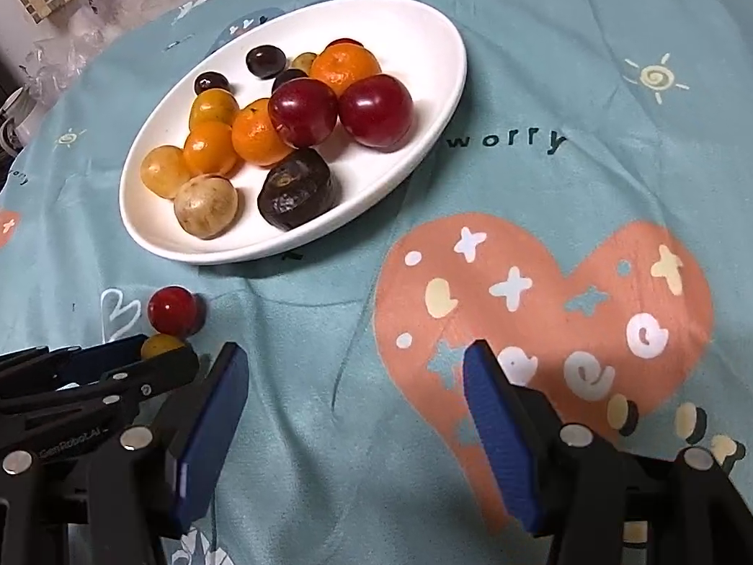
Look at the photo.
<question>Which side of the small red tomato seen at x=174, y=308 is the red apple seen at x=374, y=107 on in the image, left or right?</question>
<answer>Right.</answer>
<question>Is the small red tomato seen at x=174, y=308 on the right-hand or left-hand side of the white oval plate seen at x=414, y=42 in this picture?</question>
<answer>Left.</answer>
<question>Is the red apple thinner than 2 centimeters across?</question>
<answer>No.</answer>
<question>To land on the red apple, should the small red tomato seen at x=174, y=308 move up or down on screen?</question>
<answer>Up.</answer>
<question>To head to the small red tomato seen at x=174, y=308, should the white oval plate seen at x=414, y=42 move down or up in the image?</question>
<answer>Down.</answer>
